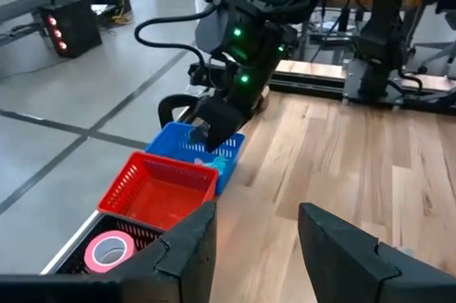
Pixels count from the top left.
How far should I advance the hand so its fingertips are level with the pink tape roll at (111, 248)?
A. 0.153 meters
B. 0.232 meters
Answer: B
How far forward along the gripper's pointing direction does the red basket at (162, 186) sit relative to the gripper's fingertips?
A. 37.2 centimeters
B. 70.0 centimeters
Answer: A
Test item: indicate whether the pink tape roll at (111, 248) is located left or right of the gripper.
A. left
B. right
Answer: A
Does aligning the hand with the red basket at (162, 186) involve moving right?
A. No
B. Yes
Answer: A
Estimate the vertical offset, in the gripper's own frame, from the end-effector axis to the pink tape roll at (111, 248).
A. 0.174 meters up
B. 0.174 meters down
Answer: B
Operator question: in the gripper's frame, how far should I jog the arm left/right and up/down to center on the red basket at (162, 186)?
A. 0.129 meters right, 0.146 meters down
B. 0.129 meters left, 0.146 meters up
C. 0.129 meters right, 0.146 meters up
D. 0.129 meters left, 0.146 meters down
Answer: D
